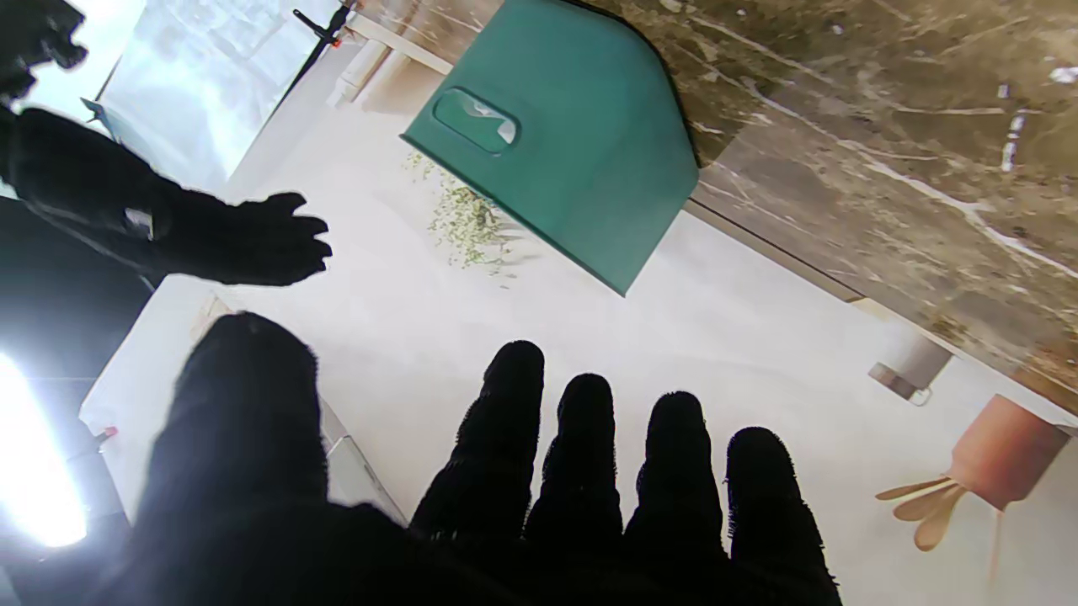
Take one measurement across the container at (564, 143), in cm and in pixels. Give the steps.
Real size ≈ 14.5 cm
Opposite edges: (512, 216), (642, 35)
Size in the image = √((642 − 512)² + (216 − 35)²) = 223 px
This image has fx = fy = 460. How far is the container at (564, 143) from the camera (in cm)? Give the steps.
Distance from the camera = focal length × real size ÷ size in the image = 460 × 14.5 ÷ 223 = 29.9 cm
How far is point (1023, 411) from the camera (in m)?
0.462
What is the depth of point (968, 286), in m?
0.317
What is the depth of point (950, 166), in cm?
22.5
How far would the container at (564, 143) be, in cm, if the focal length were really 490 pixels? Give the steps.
Distance from the camera = focal length × real size ÷ size in the image = 490 × 14.5 ÷ 223 = 31.9 cm
